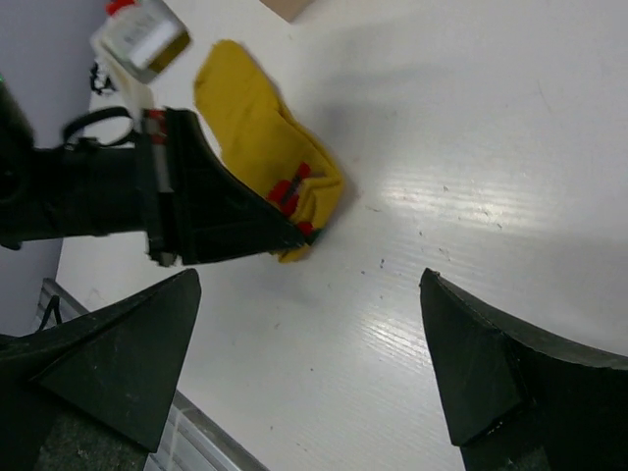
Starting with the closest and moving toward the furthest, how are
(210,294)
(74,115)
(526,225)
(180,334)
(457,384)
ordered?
1. (457,384)
2. (180,334)
3. (526,225)
4. (210,294)
5. (74,115)

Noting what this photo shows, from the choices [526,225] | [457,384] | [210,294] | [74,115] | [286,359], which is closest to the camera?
[457,384]

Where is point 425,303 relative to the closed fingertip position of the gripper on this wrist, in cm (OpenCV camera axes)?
(4.3, 0.7, -0.9)

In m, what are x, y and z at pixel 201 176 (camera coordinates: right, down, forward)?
(-0.076, -0.037, 0.245)

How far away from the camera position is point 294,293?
1.003 feet

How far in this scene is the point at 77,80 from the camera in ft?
2.238

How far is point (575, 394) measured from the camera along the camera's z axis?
0.056m

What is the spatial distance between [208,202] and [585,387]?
230mm

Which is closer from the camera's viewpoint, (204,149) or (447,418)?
(447,418)

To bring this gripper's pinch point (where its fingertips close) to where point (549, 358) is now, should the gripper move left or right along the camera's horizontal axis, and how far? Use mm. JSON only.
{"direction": "right", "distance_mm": 46}

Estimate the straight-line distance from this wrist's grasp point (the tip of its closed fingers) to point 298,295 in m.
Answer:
0.156

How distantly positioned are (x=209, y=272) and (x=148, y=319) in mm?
282

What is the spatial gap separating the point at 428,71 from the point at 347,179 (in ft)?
0.295

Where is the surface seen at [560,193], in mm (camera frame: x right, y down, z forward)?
(122, -20, 195)

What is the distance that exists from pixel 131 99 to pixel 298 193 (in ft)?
0.408

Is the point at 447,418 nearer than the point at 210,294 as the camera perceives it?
Yes

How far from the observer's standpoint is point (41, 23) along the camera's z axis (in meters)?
0.634

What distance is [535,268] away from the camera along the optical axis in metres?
0.199

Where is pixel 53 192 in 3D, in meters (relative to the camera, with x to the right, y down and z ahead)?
(-0.157, -0.024, 0.223)

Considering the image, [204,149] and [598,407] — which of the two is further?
[204,149]

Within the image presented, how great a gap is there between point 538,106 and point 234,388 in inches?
12.29

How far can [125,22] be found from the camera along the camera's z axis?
206mm

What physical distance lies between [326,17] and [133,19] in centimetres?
16.7

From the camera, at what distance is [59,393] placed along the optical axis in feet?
0.235

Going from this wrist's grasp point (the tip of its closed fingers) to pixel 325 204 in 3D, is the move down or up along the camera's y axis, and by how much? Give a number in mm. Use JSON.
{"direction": "up", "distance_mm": 39}

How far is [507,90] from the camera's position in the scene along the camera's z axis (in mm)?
218

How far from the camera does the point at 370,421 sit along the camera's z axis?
0.818 feet
